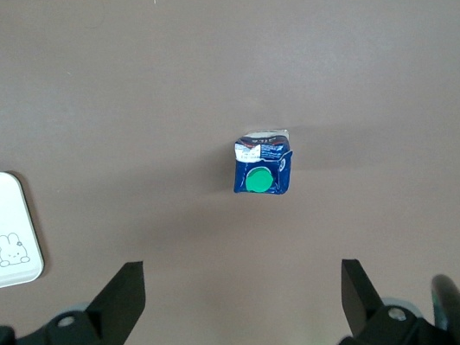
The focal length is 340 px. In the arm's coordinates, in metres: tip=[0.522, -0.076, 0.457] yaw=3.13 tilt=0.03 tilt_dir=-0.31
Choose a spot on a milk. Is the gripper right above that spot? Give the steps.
Milk: at (260, 166)
Going straight down, the gripper lands at: (261, 169)
Error right in the picture: about -0.001 m
Error up in the picture: about 0.004 m
Picture right, in the arm's axes = (cos(yaw), sin(yaw)) = (cos(3.13), sin(3.13)) = (-1.000, 0.012)
Picture up, in the arm's axes = (-sin(yaw), cos(yaw)) = (-0.012, -1.000)
Move = error right * picture right + error up * picture up = -0.001 * (-1.000, 0.012) + 0.004 * (-0.012, -1.000) = (0.001, -0.004) m
Goal = tip + move = (0.522, -0.076) + (0.001, -0.004) = (0.523, -0.080) m
Distance to move = sqrt(0.001^2 + (-0.004)^2) = 0.004 m
Lined up (within 0.02 m)? 0.004 < 0.02, so yes
